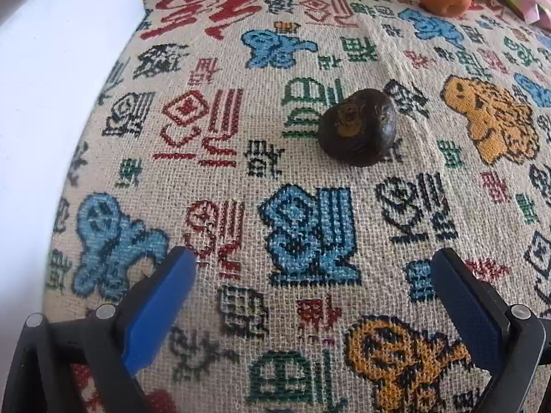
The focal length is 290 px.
width check, the dark wrinkled fruit vs 3 inches: is it wider
Answer:
no
